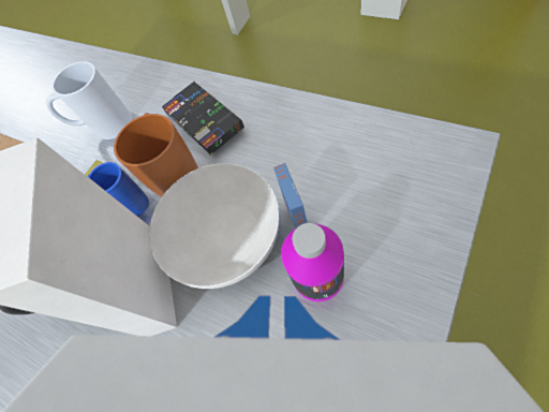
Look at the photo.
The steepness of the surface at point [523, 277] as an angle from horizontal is 0 deg.
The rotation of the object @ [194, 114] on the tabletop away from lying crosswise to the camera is 48 deg.
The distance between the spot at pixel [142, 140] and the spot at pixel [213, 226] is 16 cm.
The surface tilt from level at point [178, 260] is 45 deg.
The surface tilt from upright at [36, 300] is 0 deg.
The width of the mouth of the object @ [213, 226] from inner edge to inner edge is 17 cm.
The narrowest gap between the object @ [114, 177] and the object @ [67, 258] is 5 cm.
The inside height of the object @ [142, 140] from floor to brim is 10 cm.
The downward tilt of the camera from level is 61 deg.
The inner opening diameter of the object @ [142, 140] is 8 cm.
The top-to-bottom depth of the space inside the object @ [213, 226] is 5 cm.
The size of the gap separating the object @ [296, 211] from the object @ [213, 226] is 1 cm.
